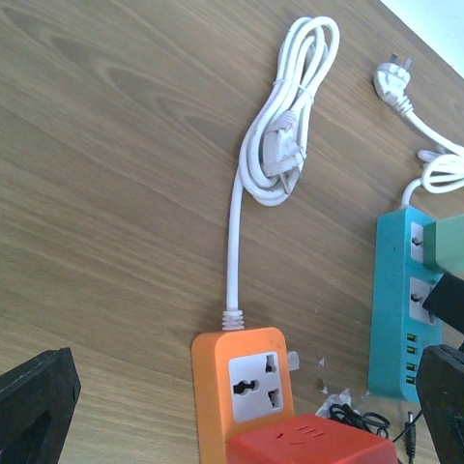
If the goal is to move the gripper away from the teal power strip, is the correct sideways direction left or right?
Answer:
left
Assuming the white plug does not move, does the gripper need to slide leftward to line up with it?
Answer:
no
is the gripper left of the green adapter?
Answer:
yes
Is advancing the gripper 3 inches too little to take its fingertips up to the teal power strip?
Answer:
yes
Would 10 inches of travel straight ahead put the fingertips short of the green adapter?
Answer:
no
